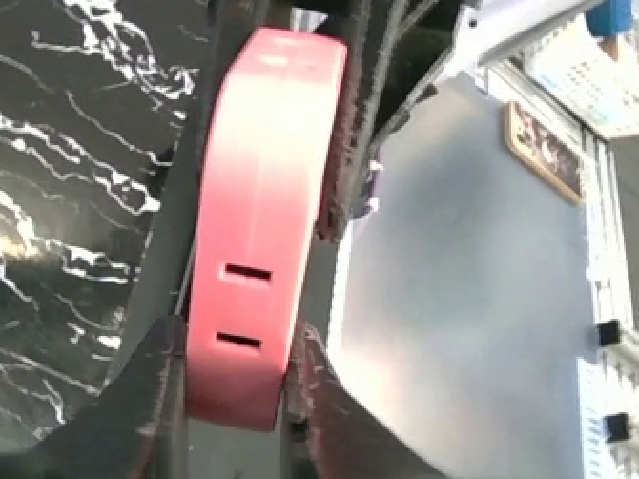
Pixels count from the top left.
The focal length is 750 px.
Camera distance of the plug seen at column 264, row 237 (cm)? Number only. 10.8
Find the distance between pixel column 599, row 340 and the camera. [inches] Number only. 34.2
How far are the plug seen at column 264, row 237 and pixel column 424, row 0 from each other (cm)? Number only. 8.1
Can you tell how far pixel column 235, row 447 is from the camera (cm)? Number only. 47.8
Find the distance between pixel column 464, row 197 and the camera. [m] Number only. 0.784
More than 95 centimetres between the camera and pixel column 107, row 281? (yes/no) no
